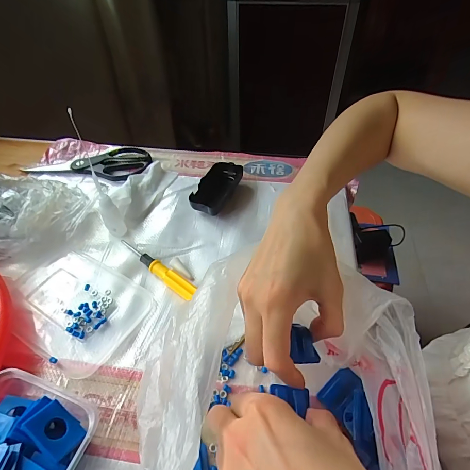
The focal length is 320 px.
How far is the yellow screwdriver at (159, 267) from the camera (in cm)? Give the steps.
Opposite edges: (121, 241), (193, 295)
Real span parallel to the image plane ≈ 11.5 cm
Apparent span = √((193 − 121)² + (295 − 241)²) = 90 px
Depth = focal length × real span / apparent span = 320 × 11.5 / 90 = 40.9 cm
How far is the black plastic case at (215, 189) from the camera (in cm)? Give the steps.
Opposite edges: (232, 162), (198, 211)
Real span parallel to the image plane ≈ 9.3 cm
Apparent span = √((232 − 198)² + (211 − 162)²) = 60 px
Depth = focal length × real span / apparent span = 320 × 9.3 / 60 = 49.6 cm
